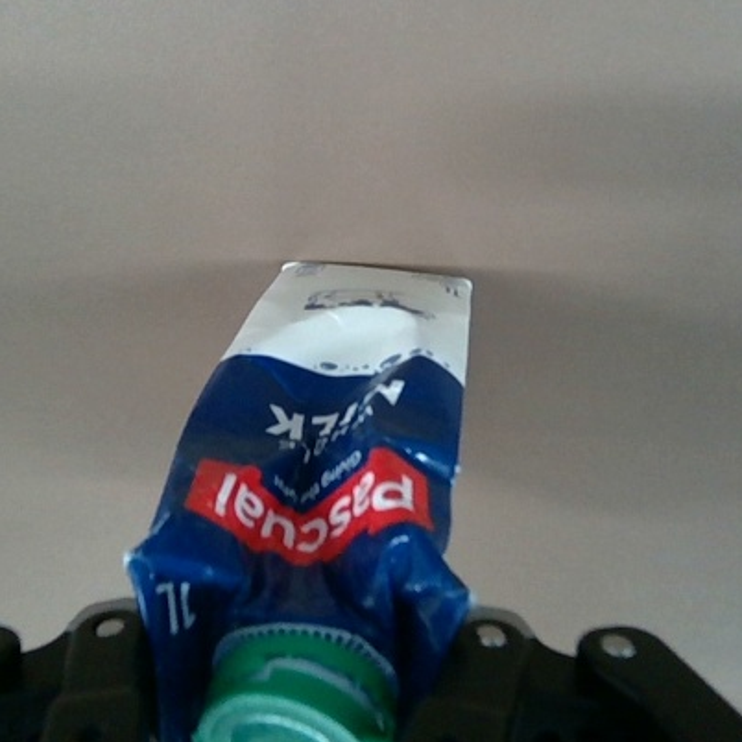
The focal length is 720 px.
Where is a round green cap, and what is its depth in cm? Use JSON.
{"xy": [292, 689], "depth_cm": 9.5}
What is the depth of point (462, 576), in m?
0.342
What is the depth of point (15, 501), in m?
0.348
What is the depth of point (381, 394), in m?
0.139
